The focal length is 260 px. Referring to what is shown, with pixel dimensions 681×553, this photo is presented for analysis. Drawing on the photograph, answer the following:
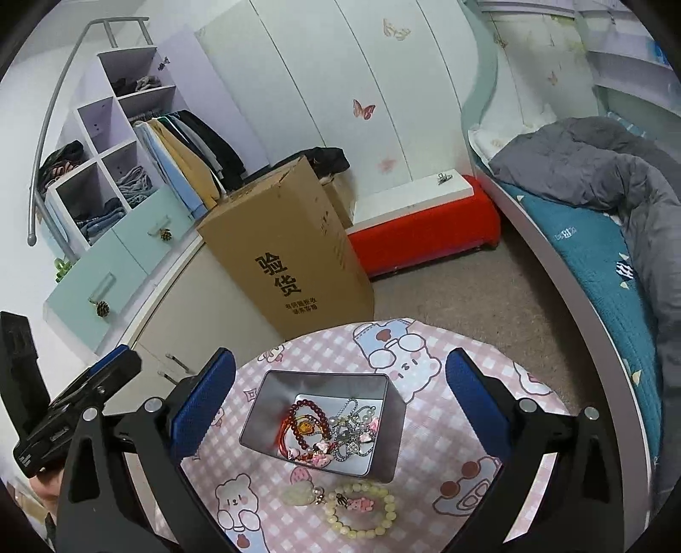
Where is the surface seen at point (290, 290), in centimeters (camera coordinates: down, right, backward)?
(5.3, -20.2, -107.1)

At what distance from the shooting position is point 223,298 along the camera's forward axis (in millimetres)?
1005

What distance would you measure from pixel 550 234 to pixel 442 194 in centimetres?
60.0

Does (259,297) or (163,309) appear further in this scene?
(259,297)

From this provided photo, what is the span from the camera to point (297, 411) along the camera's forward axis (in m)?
0.288

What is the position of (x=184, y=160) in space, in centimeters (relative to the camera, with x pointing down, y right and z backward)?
(-51.8, -68.8, -93.6)

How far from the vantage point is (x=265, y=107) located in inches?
46.56

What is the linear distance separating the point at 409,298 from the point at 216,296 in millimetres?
908

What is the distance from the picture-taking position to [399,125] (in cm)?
121.2

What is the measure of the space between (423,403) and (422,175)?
1400 mm

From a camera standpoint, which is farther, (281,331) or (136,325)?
(281,331)

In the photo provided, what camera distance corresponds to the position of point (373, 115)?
1.191 m

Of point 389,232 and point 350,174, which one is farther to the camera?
point 350,174

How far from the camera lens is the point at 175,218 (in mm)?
940

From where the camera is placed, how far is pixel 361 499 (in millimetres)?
181

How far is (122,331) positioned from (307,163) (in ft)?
3.127

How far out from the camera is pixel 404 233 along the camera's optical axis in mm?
1238
